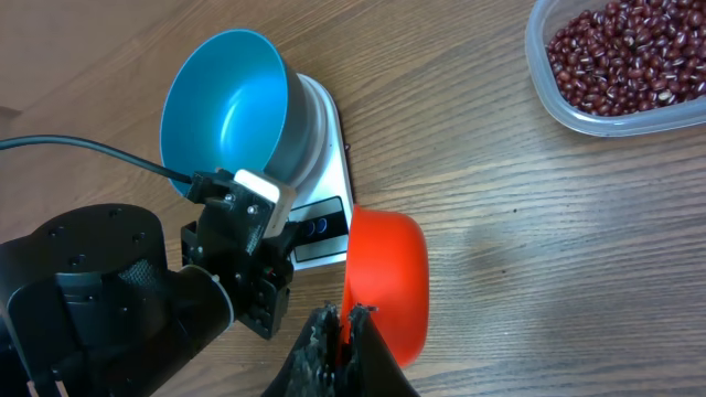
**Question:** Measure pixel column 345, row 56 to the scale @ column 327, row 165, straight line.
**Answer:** about 13.3 centimeters

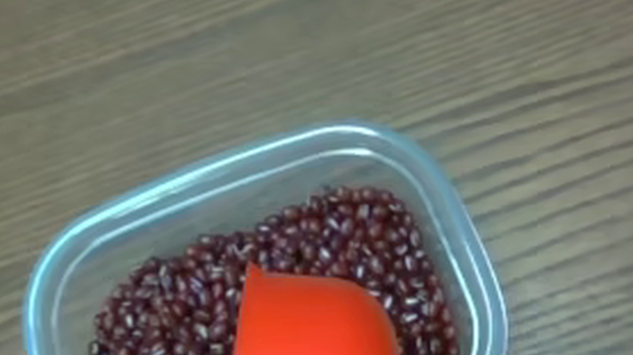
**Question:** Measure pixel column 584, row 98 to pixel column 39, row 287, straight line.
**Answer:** about 23.9 centimeters

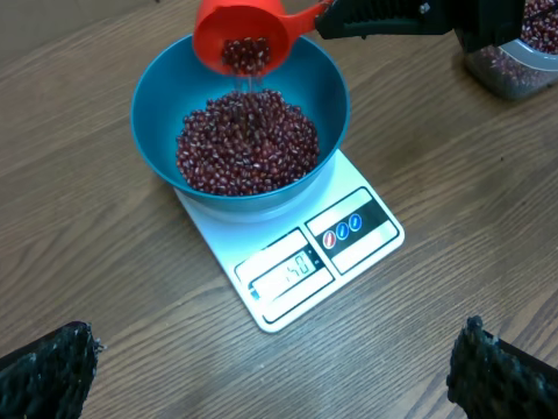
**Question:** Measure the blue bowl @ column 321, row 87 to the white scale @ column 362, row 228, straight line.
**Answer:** about 12.8 centimeters

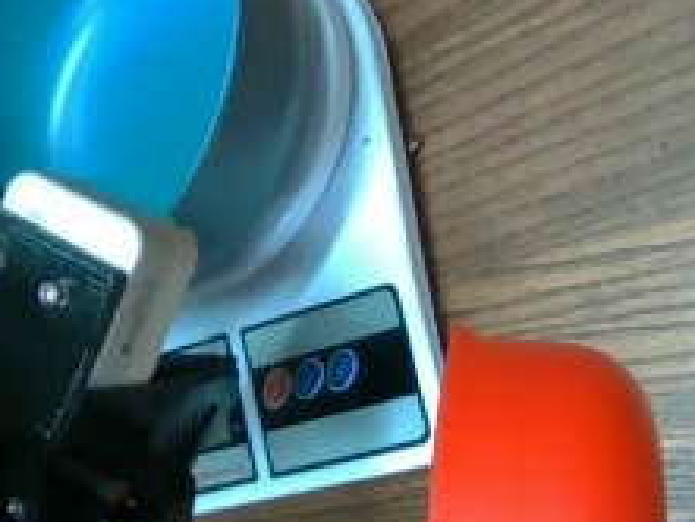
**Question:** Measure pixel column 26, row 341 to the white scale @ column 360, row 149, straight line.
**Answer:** about 16.2 centimeters

